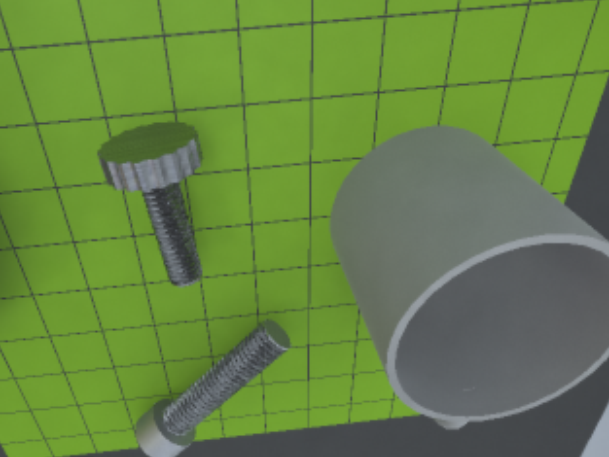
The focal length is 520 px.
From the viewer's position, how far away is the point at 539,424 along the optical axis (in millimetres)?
372

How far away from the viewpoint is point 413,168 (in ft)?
0.687

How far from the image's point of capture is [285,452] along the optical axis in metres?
0.341

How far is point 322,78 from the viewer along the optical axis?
0.216 meters

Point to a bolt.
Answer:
[160, 166]

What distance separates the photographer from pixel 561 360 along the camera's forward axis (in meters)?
0.206

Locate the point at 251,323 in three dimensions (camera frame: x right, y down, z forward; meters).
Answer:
(-0.029, 0.053, 0.274)

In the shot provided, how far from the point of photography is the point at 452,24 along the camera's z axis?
21.6 cm

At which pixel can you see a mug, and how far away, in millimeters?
(495, 308), 243 millimeters

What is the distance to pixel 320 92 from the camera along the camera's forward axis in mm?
219

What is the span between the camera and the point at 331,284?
0.886ft
